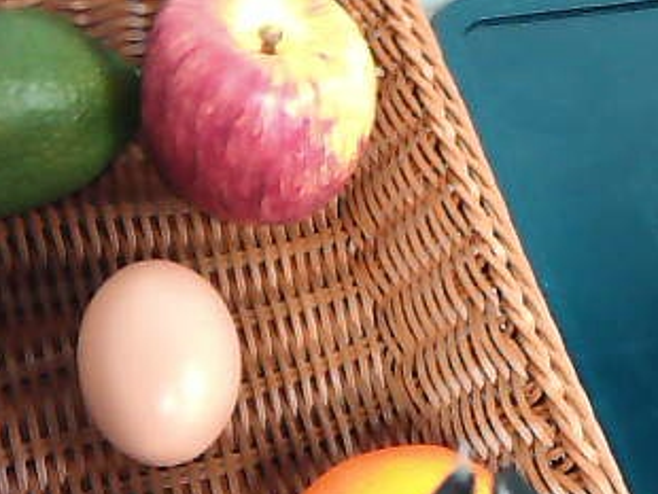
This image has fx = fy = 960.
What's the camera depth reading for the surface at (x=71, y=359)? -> 31.1 cm
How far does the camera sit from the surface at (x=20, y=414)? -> 30.2 cm
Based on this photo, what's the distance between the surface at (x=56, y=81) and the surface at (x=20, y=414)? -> 9.7 cm
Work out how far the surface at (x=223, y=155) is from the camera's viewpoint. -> 29.1 cm
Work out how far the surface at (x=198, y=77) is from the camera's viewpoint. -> 28.4 cm
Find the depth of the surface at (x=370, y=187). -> 33.8 cm
